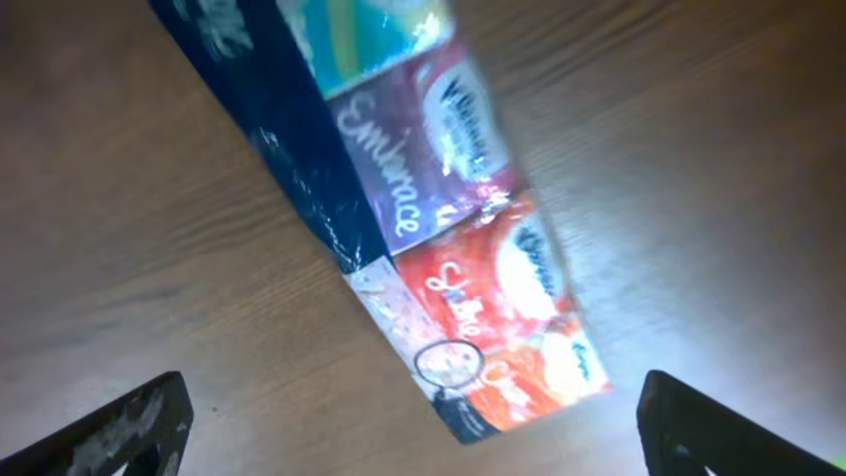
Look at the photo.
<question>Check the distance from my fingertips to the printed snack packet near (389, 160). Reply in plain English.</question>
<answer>The printed snack packet near (389, 160) lies roughly 2.6 inches from the fingertips.</answer>
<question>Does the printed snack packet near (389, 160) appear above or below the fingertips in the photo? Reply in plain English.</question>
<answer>The printed snack packet near (389, 160) appears above the fingertips in the photo.</answer>
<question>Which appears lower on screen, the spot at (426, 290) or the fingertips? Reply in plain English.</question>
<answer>The fingertips are lower in the photo.</answer>
